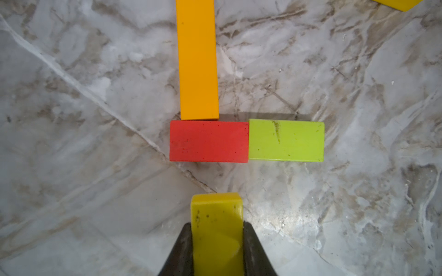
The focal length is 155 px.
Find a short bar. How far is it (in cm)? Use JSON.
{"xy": [209, 140], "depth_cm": 12.1}
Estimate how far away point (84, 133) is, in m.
0.130
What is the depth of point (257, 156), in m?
0.122
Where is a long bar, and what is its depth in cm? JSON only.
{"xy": [197, 59], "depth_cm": 12.1}
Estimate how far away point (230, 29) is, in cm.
13.7
